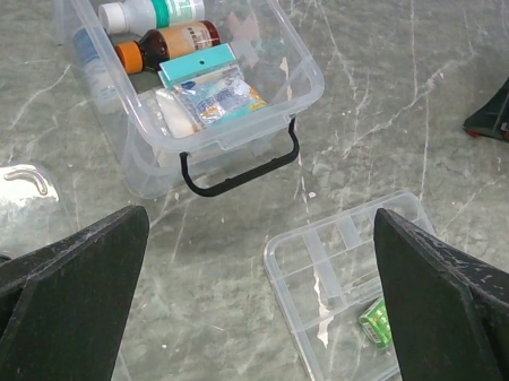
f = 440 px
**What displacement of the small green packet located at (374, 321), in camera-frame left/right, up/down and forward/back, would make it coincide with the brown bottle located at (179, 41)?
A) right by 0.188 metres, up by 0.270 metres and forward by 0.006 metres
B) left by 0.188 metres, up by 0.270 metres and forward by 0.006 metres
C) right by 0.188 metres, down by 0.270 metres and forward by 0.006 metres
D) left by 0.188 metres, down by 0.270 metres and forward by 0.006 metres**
B)

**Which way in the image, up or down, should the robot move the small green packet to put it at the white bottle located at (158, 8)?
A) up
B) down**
A)

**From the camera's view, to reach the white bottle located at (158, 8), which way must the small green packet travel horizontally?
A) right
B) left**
B)

